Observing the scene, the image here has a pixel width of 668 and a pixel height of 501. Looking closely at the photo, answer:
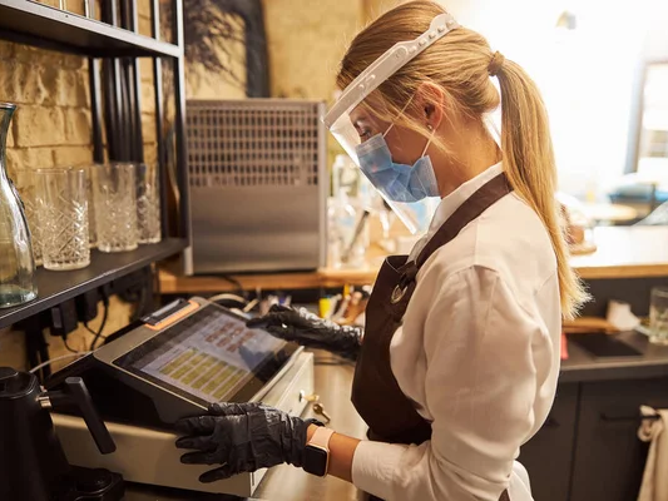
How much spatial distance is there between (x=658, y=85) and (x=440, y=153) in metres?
6.01

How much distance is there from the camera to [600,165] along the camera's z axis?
5.96m

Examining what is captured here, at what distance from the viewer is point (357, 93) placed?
86 centimetres

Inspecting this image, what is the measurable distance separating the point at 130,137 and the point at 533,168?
1.02 metres

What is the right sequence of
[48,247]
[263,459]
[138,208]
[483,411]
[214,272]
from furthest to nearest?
[214,272]
[138,208]
[48,247]
[263,459]
[483,411]

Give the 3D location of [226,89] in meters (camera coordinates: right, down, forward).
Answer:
(-0.52, -0.78, 2.79)

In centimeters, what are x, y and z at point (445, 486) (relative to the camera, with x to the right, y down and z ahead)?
(15, 31, 75)

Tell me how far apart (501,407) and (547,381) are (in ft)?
0.53

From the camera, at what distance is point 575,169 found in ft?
19.6

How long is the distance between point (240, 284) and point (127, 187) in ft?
1.56

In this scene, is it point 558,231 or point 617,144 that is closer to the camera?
point 558,231

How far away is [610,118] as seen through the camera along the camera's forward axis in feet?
19.2

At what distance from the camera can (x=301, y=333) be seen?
1.27 meters

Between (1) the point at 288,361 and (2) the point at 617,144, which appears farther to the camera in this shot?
(2) the point at 617,144

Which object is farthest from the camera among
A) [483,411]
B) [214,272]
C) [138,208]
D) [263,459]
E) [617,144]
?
[617,144]

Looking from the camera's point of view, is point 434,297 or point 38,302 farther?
point 38,302

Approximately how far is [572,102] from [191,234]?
5090 mm

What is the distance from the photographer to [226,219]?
1.59 m

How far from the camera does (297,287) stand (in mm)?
1692

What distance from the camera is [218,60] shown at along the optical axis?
2673 mm

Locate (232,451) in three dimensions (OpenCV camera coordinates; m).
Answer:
(-0.15, 0.30, 0.86)

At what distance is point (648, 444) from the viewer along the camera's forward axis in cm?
170

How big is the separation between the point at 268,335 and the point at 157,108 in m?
0.64
